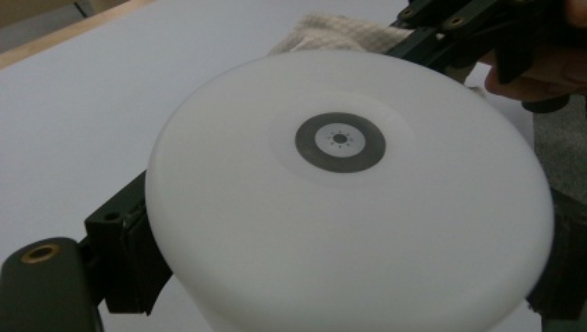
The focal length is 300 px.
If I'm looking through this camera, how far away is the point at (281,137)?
~7 cm
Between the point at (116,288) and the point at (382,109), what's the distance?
~8 cm
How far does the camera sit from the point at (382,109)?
~7 cm
